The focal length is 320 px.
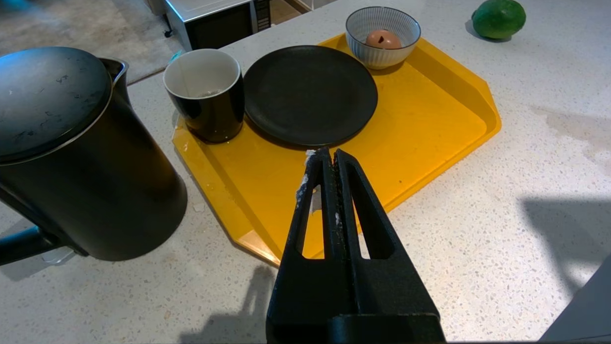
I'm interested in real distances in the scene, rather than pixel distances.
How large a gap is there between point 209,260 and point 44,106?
213 millimetres

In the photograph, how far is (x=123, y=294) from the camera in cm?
33.9

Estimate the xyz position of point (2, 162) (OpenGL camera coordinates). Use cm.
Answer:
(-20.3, 0.7, -21.2)

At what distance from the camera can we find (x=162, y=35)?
1962mm

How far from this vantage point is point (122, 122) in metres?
0.269

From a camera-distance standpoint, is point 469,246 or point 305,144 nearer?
point 469,246

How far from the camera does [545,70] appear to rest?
0.555 metres

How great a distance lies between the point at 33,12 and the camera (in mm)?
2047

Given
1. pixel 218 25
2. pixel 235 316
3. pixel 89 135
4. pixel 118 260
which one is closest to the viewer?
pixel 89 135

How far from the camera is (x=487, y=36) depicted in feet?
1.946

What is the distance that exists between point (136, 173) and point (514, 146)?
48.4 centimetres

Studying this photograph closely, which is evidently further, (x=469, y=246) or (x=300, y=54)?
(x=300, y=54)

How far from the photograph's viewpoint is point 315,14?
0.630 meters

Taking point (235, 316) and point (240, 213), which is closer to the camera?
point (235, 316)

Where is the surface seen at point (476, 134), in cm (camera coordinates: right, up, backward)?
(24.8, 5.5, -46.9)

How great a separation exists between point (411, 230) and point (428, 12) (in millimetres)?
479

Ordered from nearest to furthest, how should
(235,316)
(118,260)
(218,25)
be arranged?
(235,316) → (118,260) → (218,25)

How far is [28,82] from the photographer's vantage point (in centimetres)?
24.3

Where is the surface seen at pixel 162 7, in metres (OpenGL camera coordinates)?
(-0.812, 0.930, -1.812)

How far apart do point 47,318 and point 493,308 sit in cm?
46.2

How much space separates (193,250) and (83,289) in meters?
0.118

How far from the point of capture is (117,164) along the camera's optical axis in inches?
10.69

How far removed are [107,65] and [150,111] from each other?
0.687 ft
